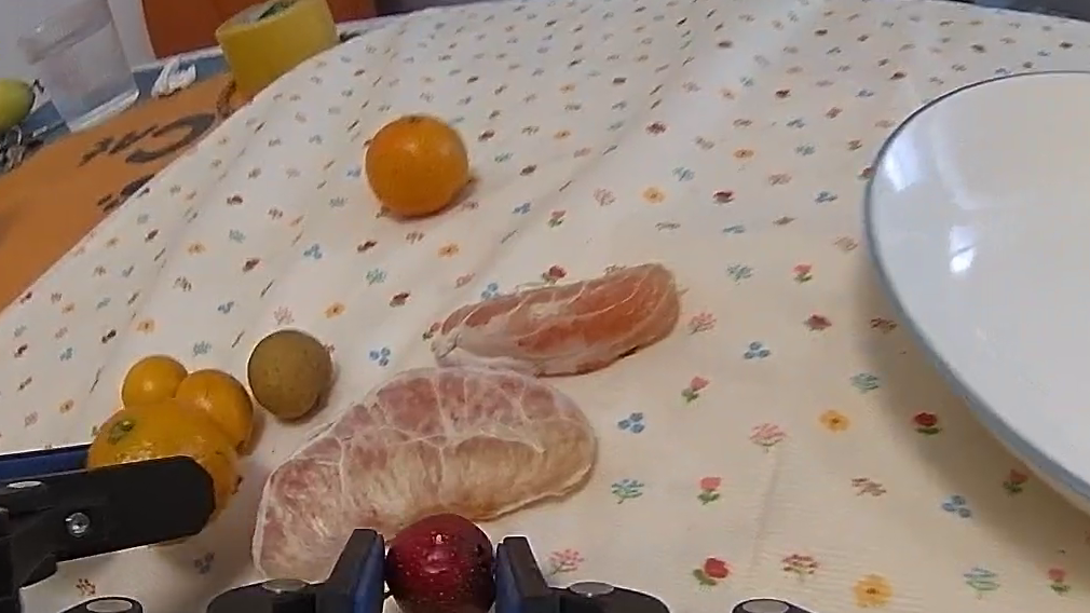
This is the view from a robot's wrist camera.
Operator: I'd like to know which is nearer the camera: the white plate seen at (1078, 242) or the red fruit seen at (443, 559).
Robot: red fruit
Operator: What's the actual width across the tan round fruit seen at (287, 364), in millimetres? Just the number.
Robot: 26
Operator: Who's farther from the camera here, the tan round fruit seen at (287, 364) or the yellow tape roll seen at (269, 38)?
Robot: yellow tape roll
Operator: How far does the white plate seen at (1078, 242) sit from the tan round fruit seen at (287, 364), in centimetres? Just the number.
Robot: 25.0
